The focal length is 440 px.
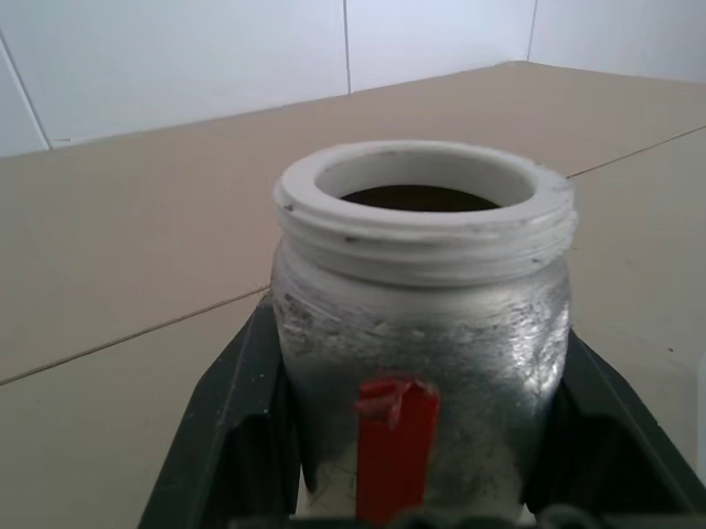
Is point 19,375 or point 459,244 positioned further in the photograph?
point 19,375

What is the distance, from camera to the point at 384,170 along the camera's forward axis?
2.84 inches

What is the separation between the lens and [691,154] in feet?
1.190

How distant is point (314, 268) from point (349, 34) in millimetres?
628

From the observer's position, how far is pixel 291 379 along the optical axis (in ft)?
0.211

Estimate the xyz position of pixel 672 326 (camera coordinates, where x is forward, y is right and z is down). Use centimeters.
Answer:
(18.5, 13.8, 2.6)

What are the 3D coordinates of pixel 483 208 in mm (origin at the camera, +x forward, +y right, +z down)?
(70, 21, -9)

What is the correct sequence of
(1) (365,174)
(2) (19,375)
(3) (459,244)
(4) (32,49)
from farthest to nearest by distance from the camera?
(4) (32,49)
(2) (19,375)
(1) (365,174)
(3) (459,244)

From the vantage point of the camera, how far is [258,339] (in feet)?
0.230

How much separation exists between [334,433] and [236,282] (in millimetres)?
183

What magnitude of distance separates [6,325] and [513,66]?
32.33 inches

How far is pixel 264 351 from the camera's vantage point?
0.221 ft

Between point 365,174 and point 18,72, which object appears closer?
point 365,174

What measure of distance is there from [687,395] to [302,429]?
0.158m

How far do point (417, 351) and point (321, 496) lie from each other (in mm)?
34

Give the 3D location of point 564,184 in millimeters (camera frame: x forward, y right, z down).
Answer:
(61, 30, -12)

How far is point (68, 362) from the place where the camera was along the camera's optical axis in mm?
187

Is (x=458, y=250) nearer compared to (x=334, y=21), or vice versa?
(x=458, y=250)

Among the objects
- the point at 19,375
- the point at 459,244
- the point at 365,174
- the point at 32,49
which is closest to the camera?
the point at 459,244

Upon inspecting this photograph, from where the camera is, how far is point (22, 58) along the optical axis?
0.433 meters

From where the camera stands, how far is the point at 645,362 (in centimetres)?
16.9

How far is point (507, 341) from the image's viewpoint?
56 millimetres
